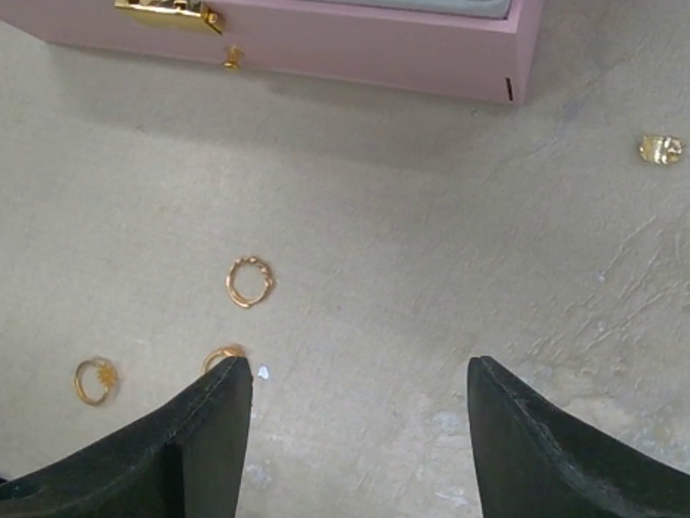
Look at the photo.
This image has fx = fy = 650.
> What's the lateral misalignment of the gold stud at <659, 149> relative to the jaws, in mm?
111 right
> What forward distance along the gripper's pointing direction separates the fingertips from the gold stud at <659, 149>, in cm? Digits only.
11.1
